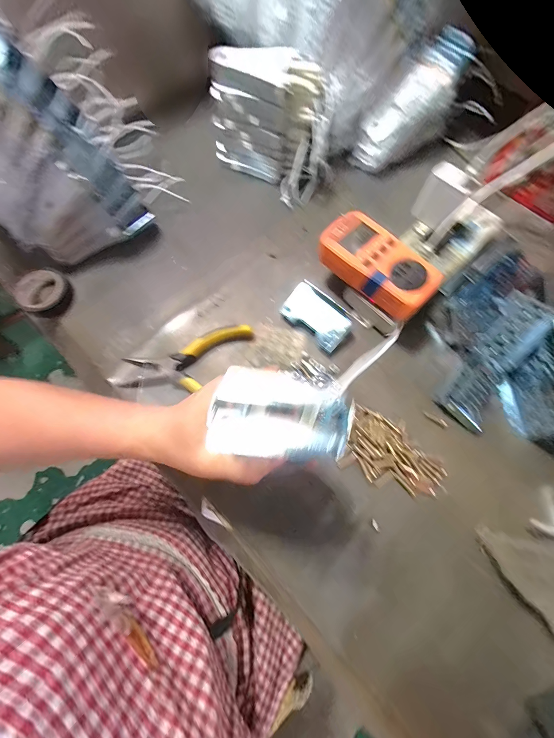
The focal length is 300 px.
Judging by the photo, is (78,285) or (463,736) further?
(78,285)

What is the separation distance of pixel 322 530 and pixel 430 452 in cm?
13.9

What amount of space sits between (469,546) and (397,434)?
119 mm

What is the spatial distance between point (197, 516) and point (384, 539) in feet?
0.805

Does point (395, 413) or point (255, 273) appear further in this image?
point (255, 273)

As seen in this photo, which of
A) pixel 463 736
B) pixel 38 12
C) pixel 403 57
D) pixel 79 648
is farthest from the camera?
pixel 403 57

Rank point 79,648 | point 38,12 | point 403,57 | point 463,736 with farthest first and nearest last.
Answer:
point 403,57, point 38,12, point 463,736, point 79,648

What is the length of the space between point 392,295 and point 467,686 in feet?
1.182

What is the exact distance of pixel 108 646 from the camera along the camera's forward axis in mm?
183

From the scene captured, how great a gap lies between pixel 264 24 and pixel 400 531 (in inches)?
23.46

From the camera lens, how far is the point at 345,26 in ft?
1.096

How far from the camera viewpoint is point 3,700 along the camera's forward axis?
128 millimetres

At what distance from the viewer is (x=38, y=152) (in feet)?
1.084

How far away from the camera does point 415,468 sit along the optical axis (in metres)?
0.302

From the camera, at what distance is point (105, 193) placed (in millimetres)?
334

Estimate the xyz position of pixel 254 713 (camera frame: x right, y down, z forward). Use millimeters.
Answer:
(-23, 350, 300)

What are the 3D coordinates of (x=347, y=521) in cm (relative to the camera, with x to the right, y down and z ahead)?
(6.9, 14.9, 28.9)

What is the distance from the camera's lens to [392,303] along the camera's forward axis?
0.314 metres

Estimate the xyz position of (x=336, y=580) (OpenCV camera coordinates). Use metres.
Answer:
(0.055, 0.197, 0.274)

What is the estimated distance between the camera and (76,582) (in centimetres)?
20.1

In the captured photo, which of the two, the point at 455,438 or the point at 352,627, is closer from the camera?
the point at 352,627

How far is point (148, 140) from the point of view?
1.384 ft

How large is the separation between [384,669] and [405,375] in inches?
10.82
